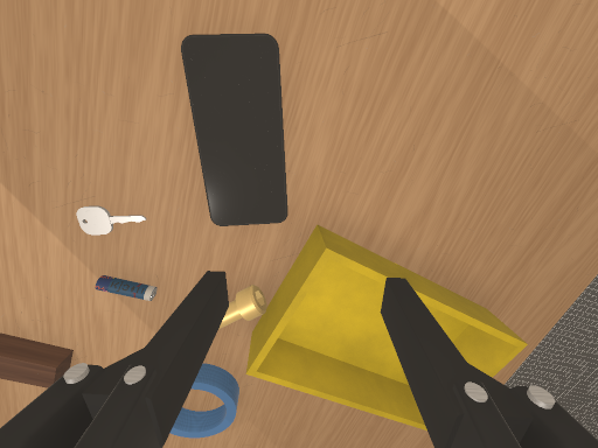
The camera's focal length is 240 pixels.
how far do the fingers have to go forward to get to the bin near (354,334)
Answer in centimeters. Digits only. 13.1
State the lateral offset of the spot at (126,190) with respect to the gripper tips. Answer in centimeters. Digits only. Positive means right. -15.9
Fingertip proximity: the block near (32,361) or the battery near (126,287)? battery
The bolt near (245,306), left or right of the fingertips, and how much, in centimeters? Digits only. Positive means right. -5.7
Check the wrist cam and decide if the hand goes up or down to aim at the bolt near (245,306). down
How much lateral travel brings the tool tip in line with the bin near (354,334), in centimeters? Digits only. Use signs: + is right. 5.8
